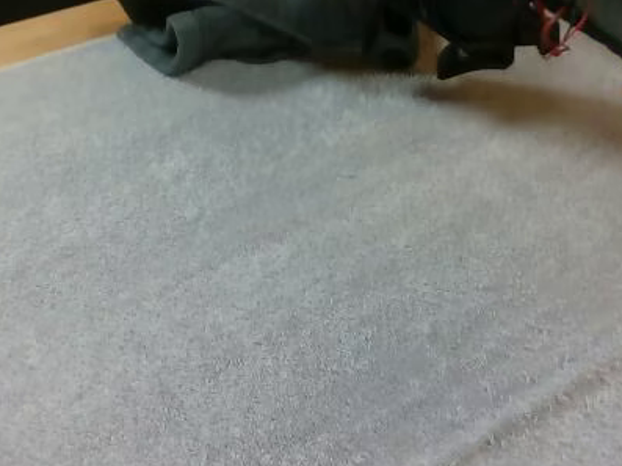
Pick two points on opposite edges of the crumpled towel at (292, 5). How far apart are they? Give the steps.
Actual size ≈ 17.9 cm
Edges: (126, 11), (385, 3)
Size in the image = √((385 − 126)² + (11 − 3)²) = 259 px
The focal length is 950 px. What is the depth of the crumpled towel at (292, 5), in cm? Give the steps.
Depth = focal length × actual size ÷ size in the image = 950 × 17.9 ÷ 259 = 65.7 cm
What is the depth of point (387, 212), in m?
0.593
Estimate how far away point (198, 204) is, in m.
0.576
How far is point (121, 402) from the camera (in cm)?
47.7
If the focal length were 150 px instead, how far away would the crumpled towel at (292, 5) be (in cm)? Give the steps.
Depth = focal length × actual size ÷ size in the image = 150 × 17.9 ÷ 259 = 10.4 cm
